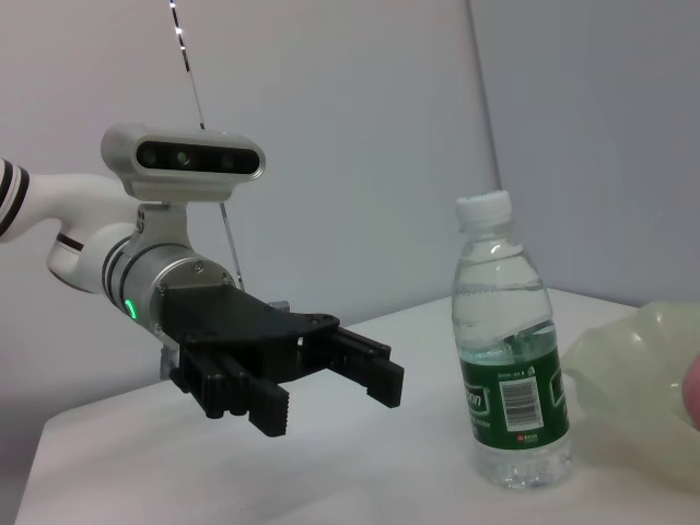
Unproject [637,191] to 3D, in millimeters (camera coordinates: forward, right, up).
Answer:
(658, 275, 71)

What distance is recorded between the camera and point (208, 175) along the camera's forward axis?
37.9 cm

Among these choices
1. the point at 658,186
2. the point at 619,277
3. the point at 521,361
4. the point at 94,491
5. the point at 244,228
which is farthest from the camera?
the point at 244,228

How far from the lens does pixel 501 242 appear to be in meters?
0.389

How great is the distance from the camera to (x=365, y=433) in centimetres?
52.1

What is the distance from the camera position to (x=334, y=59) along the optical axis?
2.642ft

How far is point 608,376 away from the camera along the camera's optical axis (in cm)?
45.4

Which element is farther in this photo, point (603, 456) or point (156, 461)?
point (156, 461)

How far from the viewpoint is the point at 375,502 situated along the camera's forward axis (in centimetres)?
42.1

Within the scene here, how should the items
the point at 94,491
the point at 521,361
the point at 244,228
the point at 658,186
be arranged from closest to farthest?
the point at 521,361 < the point at 94,491 < the point at 658,186 < the point at 244,228

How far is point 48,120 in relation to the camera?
0.714 meters

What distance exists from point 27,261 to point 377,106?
17.32 inches

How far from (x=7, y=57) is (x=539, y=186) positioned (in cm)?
60.4

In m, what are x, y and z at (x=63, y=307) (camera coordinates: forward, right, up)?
(0.735, -0.323, -0.048)

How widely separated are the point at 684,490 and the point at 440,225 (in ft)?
1.756

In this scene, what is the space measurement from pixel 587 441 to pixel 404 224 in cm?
45.8

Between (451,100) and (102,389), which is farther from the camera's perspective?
(451,100)

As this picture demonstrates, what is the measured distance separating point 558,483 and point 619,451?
54 mm

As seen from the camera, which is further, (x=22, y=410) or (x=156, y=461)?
(x=22, y=410)

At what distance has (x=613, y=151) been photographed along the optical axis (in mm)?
674

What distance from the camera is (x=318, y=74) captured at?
80.3cm

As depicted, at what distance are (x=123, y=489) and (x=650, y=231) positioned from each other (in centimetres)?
52.8

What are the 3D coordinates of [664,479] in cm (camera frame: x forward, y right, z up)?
(38.3, 17.6, -12.3)
